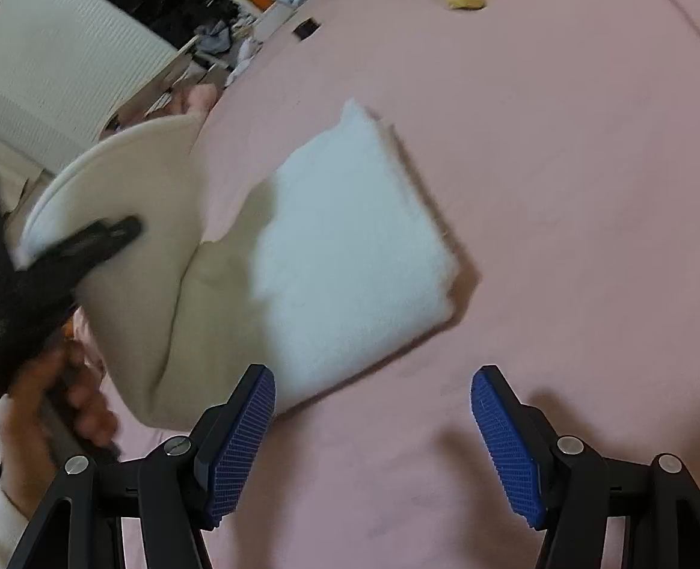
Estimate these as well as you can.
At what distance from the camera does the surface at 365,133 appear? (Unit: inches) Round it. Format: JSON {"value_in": 11}
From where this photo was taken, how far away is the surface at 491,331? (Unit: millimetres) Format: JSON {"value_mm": 178}
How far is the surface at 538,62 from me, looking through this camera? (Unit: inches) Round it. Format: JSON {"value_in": 9}
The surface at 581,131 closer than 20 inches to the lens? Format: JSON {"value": true}
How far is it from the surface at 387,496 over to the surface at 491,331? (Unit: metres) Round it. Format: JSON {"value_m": 0.10}
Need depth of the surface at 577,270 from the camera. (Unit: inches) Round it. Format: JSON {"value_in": 6}
